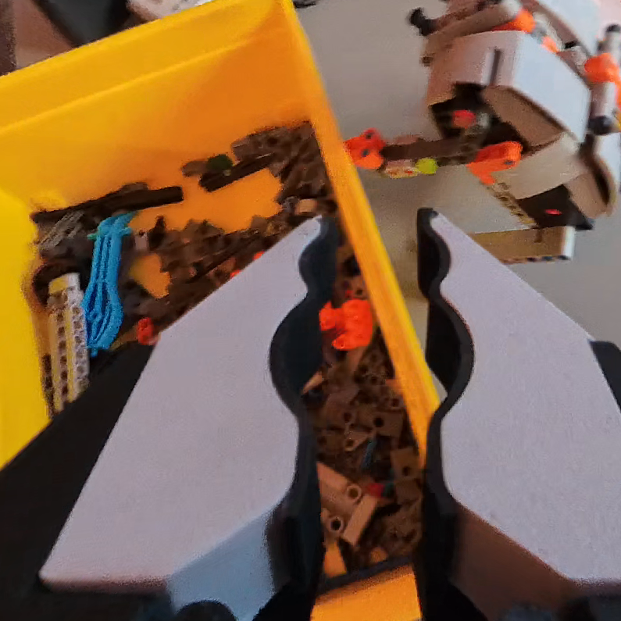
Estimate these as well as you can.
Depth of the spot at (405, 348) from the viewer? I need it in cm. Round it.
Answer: 24 cm
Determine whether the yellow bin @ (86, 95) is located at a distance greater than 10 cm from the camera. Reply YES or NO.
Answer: YES
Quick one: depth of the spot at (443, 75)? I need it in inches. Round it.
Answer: 9 in
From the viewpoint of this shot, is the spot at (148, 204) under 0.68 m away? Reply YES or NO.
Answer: YES
